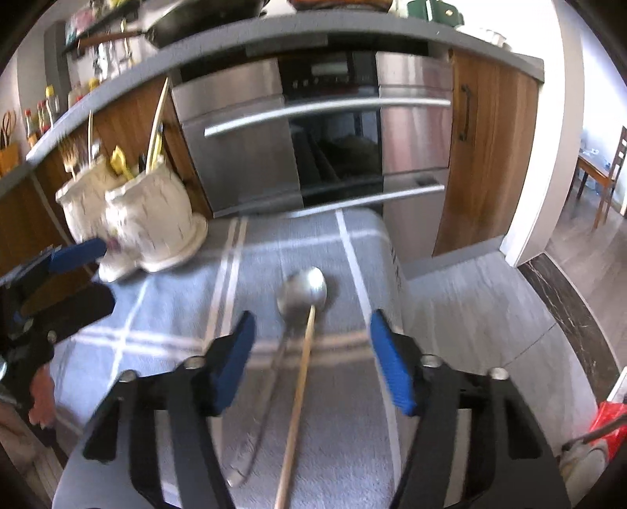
Find the depth of the steel oven at (333, 129).
43.3 cm.
Depth order question: does the wooden chopstick at (297, 399) come after the steel spoon at (303, 294) going away from the camera? Yes or no?
No.
I'd like the distance from the camera to the grey checked cloth at (188, 336).
Its depth is about 18.7 cm.
Work out how far the point at (216, 318) is from the camera's viewpoint.
Depth: 19.9 cm.
So how far away from us is the point at (146, 187) in this picture?
I'd estimate 18.6 cm.
